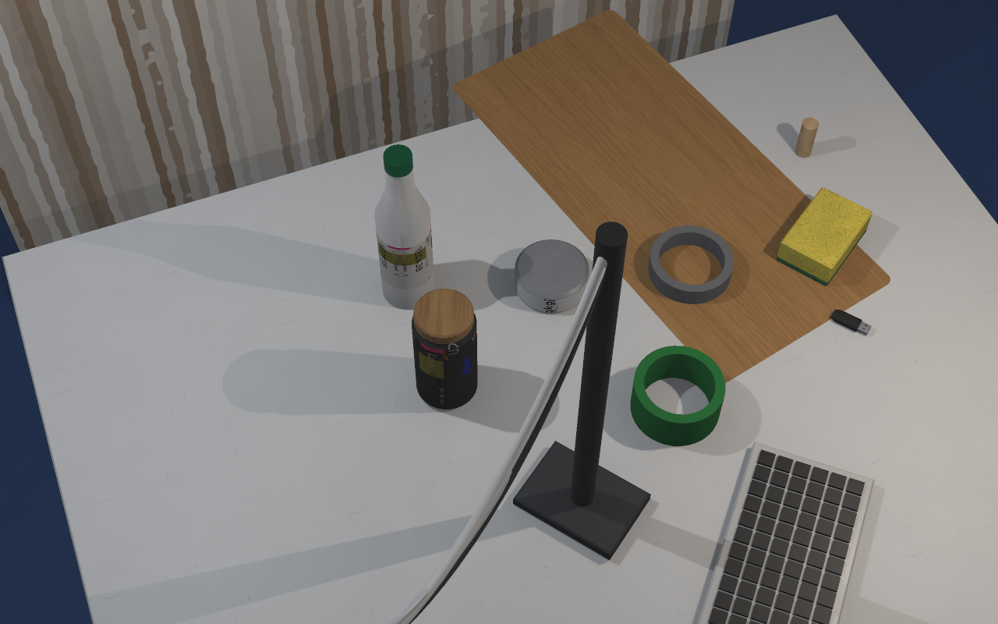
- 3D distance between the surface at (557, 110) and the surface at (472, 257): 0.26 meters
- camera depth of the surface at (543, 437): 1.52 meters
- range to the cylinder at (806, 137): 1.72 meters
- front-most of the surface at (557, 110), the bottle at (403, 233): The bottle at (403, 233)
